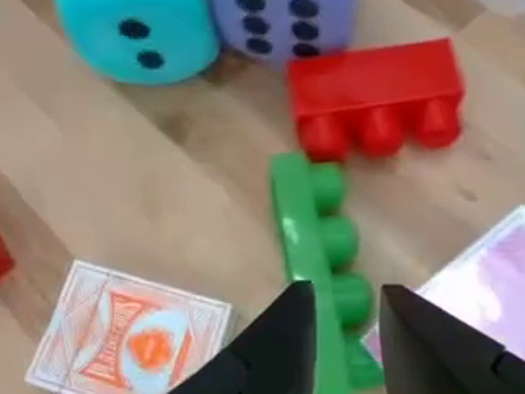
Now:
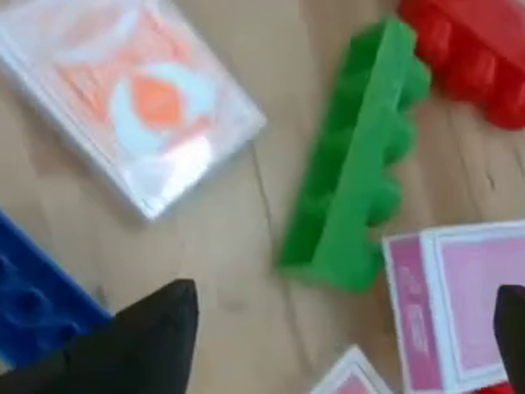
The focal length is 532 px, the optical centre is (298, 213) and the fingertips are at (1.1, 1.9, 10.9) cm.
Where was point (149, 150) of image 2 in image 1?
[162, 387]
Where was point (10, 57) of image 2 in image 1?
[51, 385]
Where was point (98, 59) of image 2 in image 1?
[99, 346]
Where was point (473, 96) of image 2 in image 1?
[396, 145]
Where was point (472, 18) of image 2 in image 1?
[346, 94]
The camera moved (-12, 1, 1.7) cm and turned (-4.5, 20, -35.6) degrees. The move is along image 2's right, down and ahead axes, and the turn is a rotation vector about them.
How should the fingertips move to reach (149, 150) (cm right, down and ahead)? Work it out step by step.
Match in image 1: (162, 387)
Lens distortion: small
Without the rotation = (162, 387) rotated by (4.5, -20, 35.6) degrees = (-133, 180)
Parallax in x = -133 - 149 = -282 px
Pixels from centre = -133 - 298 = -431 px
Depth = (focal length * move right - pixels from centre * move ahead) / parallax = (532 * (-12) - (-431) * 1.7) / (-282) = (-6384 - (-732.7)) / (-282) = -5651.3 / (-282) = 20.0 cm
Right of the camera = (x - centre x) * depth / focal length = (149 - 298) * 20.0 / 532 = -5.6 cm
Down from the camera = (y - centre y) * depth / focal length = (150 - 213) * 20.0 / 532 = -2.4 cm
From the fingertips = (right, down, depth) - fingertips = (-5.6, -2.4, 20.0) - (1.1, 1.9, 10.9) = (-6.7, -4.3, 9.1) cm
Is that point where the fingertips would close? no
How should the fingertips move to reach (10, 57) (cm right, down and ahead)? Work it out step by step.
Match in image 1: (51, 385)
Lens distortion: small
Without the rotation = (51, 385) rotated by (4.5, -20, 35.6) degrees = (-281, 94)
Parallax in x = -281 - 10 = -291 px
Pixels from centre = -281 - 298 = -579 px
Depth = (focal length * move right - pixels from centre * move ahead) / parallax = (532 * (-12) - (-579) * 1.7) / (-291) = (-6384 - (-984.3)) / (-291) = -5399.7 / (-291) = 18.6 cm
Right of the camera = (x - centre x) * depth / focal length = (10 - 298) * 18.6 / 532 = -10.1 cm
Down from the camera = (y - centre y) * depth / focal length = (57 - 213) * 18.6 / 532 = -5.5 cm
From the fingertips = (right, down, depth) - fingertips = (-10.1, -5.5, 18.6) - (1.1, 1.9, 10.9) = (-11.2, -7.4, 7.7) cm
Is that point where the fingertips would close? no
